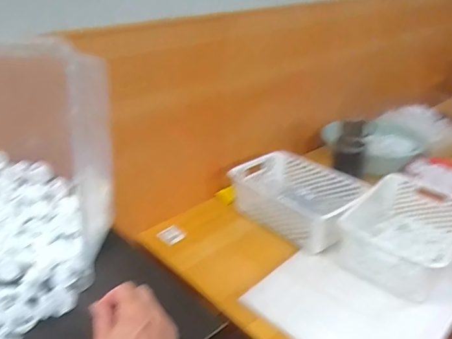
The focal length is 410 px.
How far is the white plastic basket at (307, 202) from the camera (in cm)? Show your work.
Edges: (227, 172), (338, 238)
True size ~ 32.9 cm
Size in pixels = sqrt((338 - 227)**2 + (238 - 172)**2) = 129 px
Distance from the camera = focal length * true size / size in pixels = 410 * 32.9 / 129 = 104.6 cm
